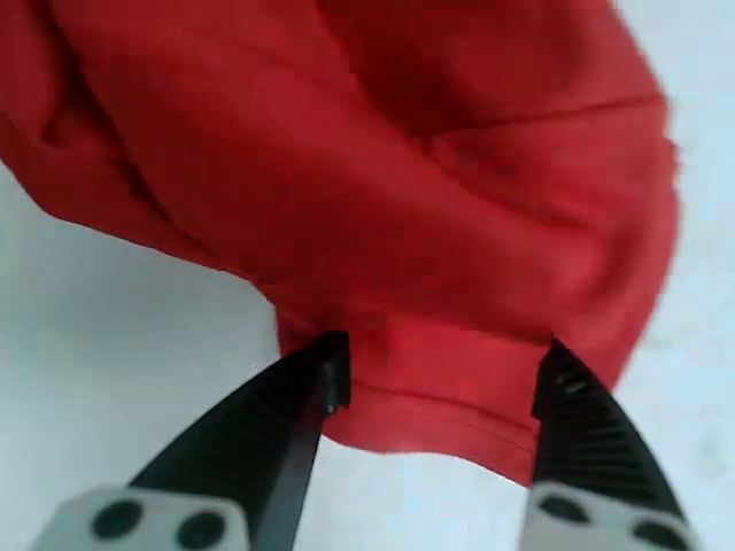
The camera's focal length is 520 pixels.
**Question:** From where the camera sits, does the point at column 113, row 439 lie nearer than the point at column 533, row 528? (yes/no)
**Answer:** No

**Question:** In this photo, does the point at column 201, row 431 lie less than 17 cm from the point the shot was taken from? (yes/no)
**Answer:** Yes

**Question:** I want to know how far the point at column 132, row 279 is from the camera. I need it in cm. Number only.
**Answer:** 14.9

**Question:** What's the distance from my viewpoint to the point at column 600, row 456 (cm)? Number only.
**Answer:** 8.8

**Question:** How far apart, point to point, are the point at column 132, row 279 and the point at column 201, row 431 (cm)? Number only.
**Answer:** 7.4

**Question:** So how far away from us is the point at column 480, row 148 in this picture (cm)? Number only.
**Answer:** 13.2

**Question:** distance camera the point at column 152, row 529
I need it in cm. Number only.
**Answer:** 7.0

